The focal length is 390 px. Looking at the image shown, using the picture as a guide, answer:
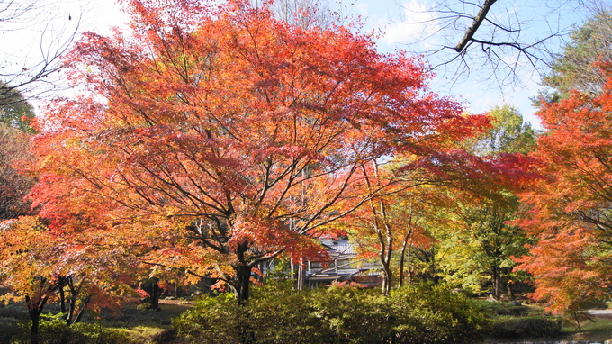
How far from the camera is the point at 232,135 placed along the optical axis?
760 cm

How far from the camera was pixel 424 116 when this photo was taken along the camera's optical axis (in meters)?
7.70

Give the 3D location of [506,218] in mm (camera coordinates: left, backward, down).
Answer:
(-10564, -20344, 2445)

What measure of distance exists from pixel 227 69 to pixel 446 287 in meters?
6.69

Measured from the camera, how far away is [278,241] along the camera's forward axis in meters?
6.39

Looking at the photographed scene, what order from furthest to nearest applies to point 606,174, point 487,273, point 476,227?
1. point 487,273
2. point 476,227
3. point 606,174

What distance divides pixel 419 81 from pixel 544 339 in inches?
375

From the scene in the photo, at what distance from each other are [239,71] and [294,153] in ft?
7.41

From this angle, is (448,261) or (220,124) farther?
(448,261)

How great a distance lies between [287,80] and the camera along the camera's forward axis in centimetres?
722

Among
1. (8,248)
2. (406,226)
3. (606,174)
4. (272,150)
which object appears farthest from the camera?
(406,226)

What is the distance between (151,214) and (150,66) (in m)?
2.97

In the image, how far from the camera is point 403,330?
726cm

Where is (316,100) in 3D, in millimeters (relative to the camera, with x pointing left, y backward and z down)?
(-201, -7496, -1391)

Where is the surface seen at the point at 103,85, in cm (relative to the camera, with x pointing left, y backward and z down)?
(367, -697, -157)

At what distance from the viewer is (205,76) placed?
7.89 m

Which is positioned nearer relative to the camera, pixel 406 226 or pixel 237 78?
pixel 237 78

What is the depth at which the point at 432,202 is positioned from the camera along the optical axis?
396 inches

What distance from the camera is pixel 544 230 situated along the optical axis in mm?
14250

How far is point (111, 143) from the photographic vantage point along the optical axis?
6.64m

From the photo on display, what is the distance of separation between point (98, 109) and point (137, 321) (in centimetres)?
1108

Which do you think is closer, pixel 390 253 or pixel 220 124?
pixel 220 124

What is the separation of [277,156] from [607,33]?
1539cm
